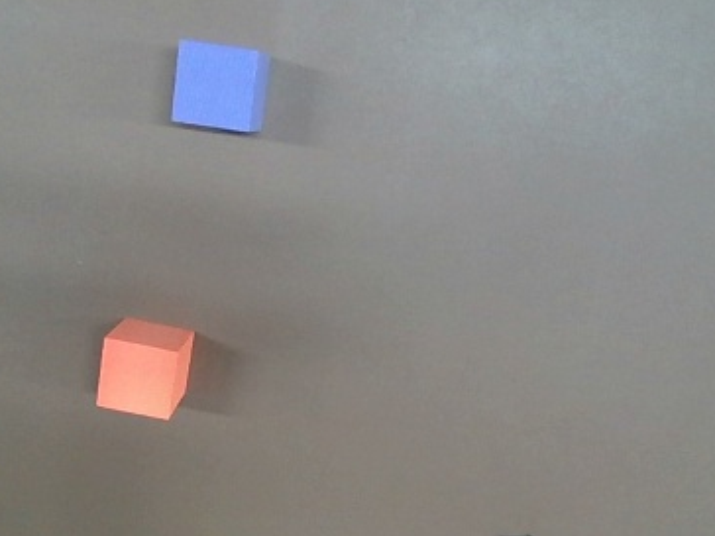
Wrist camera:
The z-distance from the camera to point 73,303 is 66.1 cm.
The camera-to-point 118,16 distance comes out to 61.0 cm.
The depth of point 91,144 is 63.2 cm.
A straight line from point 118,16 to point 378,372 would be 36.7 cm long.
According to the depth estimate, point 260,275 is 64.9 cm from the camera.
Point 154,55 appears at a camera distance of 61.5 cm.
